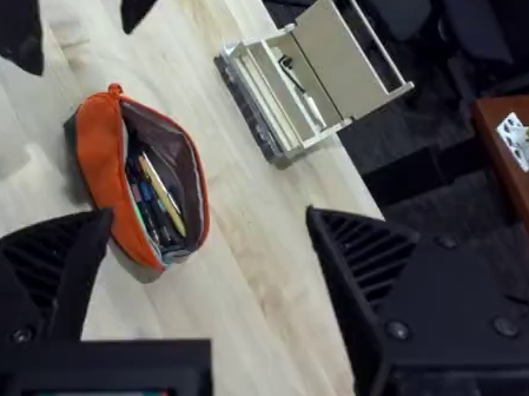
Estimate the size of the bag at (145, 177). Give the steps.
Physical size ~ 21.7 cm
Endpoints: (99, 93), (189, 255)
Size in pixels = sqrt((189 - 99)**2 + (255 - 93)**2) = 185 px
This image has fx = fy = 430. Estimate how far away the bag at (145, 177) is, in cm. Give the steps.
Distance = focal length * physical size / size in pixels = 430 * 21.7 / 185 = 50.4 cm
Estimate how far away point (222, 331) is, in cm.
54.8
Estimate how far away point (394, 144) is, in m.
2.260
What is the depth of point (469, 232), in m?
2.334
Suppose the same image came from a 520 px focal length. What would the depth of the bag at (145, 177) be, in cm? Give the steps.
Distance = focal length * physical size / size in pixels = 520 * 21.7 / 185 = 61.0 cm
